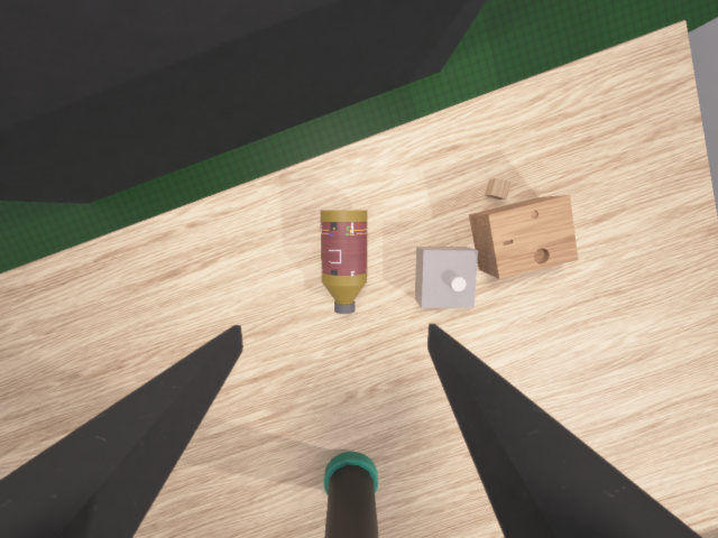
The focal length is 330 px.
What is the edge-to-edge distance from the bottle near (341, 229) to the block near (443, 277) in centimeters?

7.5 cm.

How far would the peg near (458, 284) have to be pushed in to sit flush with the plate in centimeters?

1.1 cm.

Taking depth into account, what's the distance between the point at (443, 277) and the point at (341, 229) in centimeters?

15.6 cm.

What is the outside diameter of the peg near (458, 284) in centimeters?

1.9 cm.

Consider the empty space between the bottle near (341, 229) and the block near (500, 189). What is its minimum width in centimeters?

17.4 cm.

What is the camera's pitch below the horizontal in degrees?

80°.

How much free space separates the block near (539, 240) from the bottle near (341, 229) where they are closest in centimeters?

15.1 cm.

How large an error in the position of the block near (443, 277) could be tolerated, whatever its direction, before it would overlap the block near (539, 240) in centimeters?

1.2 cm.

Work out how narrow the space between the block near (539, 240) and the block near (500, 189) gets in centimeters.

1.1 cm.

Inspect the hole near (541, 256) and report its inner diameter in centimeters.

2.0 cm.

